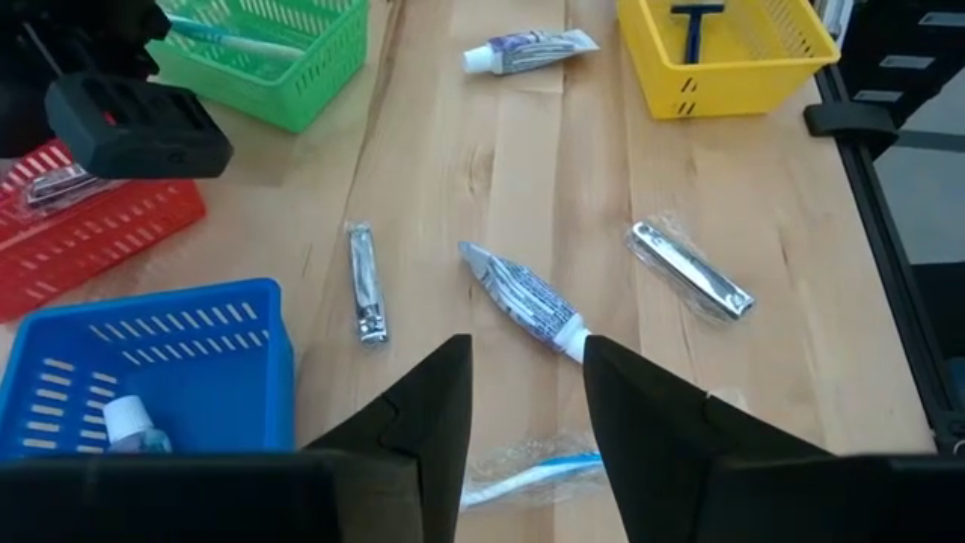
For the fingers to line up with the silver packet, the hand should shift 108 millimeters right.
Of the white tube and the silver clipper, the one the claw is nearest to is the white tube.
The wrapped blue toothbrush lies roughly 151 millimeters from the fingertips.
